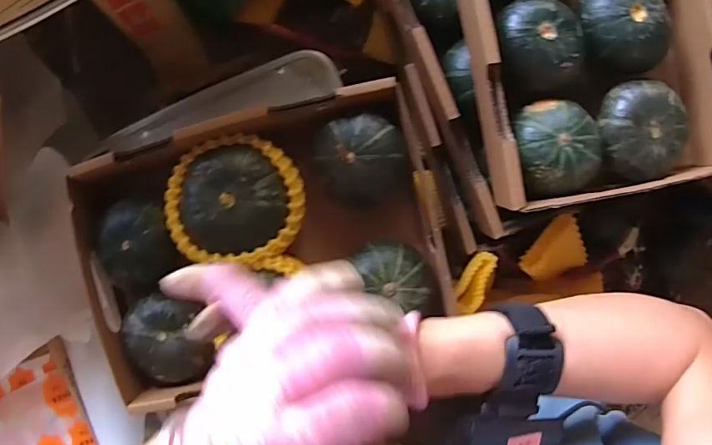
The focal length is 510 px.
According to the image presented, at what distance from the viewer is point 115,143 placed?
0.470m

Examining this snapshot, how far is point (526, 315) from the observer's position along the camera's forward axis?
0.854ft

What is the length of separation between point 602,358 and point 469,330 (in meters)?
0.079

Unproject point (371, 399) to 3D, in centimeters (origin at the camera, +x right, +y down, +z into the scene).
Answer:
(0.6, 6.9, 19.0)

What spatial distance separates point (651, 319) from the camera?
0.256 metres

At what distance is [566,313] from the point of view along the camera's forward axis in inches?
10.28

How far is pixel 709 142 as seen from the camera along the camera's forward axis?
0.372 metres

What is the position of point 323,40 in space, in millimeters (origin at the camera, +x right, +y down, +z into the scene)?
(-41, -218, 586)

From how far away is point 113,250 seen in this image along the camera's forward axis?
0.405 meters

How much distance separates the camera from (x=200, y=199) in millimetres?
407

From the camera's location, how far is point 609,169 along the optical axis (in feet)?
1.240

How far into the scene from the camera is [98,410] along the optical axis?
1.589 ft

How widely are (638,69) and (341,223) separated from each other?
288 mm

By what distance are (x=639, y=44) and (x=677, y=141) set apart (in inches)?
3.42

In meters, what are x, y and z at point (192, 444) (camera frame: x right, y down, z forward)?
(-0.081, 0.108, 0.223)
